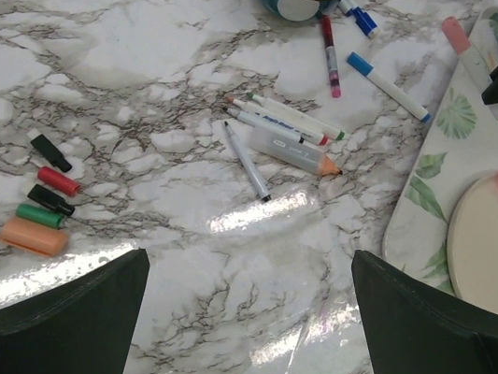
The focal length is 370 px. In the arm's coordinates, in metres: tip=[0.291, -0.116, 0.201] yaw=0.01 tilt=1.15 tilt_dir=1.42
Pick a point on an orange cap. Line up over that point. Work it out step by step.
Orange cap: pixel (21, 233)
Spot straight below the gripper: (190, 282)
Offset right in the image ≈ -0.128 m
Offset up in the image ≈ 0.033 m
Image right, in the arm's axes = (cos(yaw), sin(yaw)) = (cos(0.01), sin(0.01)) = (1.000, 0.010)
Image up, in the arm's axes = (-sin(yaw), cos(yaw)) = (-0.010, 1.000)
Move = offset right * image right + offset up * image up = -0.128 * (1.000, 0.010) + 0.033 * (-0.010, 1.000) = (-0.128, 0.032) m
New position = tip + move = (0.291, -0.116) + (-0.128, 0.032) = (0.163, -0.084) m
Distance to move = sqrt((-0.128)^2 + 0.032^2) = 0.132 m
Lined up to begin with (within 0.02 m)? 0.132 >= 0.02, so no
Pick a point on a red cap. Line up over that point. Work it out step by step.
Red cap: pixel (49, 177)
Spot straight below the gripper: (190, 282)
Offset right in the image ≈ -0.116 m
Offset up in the image ≈ 0.080 m
Image right, in the arm's axes = (cos(yaw), sin(yaw)) = (cos(0.01), sin(0.01)) = (1.000, 0.010)
Image up, in the arm's axes = (-sin(yaw), cos(yaw)) = (-0.010, 1.000)
Move = offset right * image right + offset up * image up = -0.116 * (1.000, 0.010) + 0.080 * (-0.010, 1.000) = (-0.117, 0.079) m
New position = tip + move = (0.291, -0.116) + (-0.117, 0.079) = (0.174, -0.037) m
Distance to move = sqrt((-0.117)^2 + 0.079^2) = 0.141 m
Lined up to begin with (within 0.02 m)? 0.141 >= 0.02, so no
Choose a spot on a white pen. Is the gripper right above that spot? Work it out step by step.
White pen: pixel (259, 183)
Spot straight below the gripper: (190, 282)
Offset right in the image ≈ 0.061 m
Offset up in the image ≈ 0.094 m
Image right, in the arm's axes = (cos(yaw), sin(yaw)) = (cos(0.01), sin(0.01)) = (1.000, 0.010)
Image up, in the arm's axes = (-sin(yaw), cos(yaw)) = (-0.010, 1.000)
Move = offset right * image right + offset up * image up = 0.061 * (1.000, 0.010) + 0.094 * (-0.010, 1.000) = (0.060, 0.095) m
New position = tip + move = (0.291, -0.116) + (0.060, 0.095) = (0.351, -0.021) m
Distance to move = sqrt(0.060^2 + 0.095^2) = 0.112 m
Lined up (within 0.02 m)? 0.112 >= 0.02, so no
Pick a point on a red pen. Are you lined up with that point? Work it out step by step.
Red pen: pixel (325, 22)
Spot straight below the gripper: (190, 282)
Offset right in the image ≈ 0.139 m
Offset up in the image ≈ 0.294 m
Image right, in the arm's axes = (cos(yaw), sin(yaw)) = (cos(0.01), sin(0.01)) = (1.000, 0.010)
Image up, in the arm's axes = (-sin(yaw), cos(yaw)) = (-0.010, 1.000)
Move = offset right * image right + offset up * image up = 0.139 * (1.000, 0.010) + 0.294 * (-0.010, 1.000) = (0.136, 0.295) m
New position = tip + move = (0.291, -0.116) + (0.136, 0.295) = (0.427, 0.179) m
Distance to move = sqrt(0.136^2 + 0.295^2) = 0.325 m
Lined up (within 0.02 m)? 0.325 >= 0.02, so no
